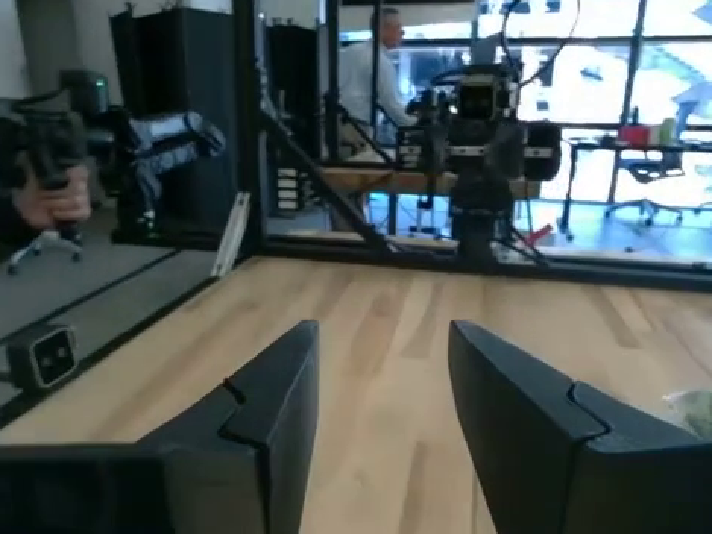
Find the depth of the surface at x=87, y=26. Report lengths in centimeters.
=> About 362.3 cm from the camera.
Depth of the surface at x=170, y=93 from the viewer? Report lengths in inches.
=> Around 128.3 in.
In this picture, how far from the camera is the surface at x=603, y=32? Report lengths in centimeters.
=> I'd say 409.8 cm.
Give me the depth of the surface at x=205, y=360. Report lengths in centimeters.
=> Depth: 49.0 cm.
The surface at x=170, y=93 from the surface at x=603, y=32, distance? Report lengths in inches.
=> My estimate is 137.4 in.
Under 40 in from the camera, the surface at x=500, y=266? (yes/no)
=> Yes.
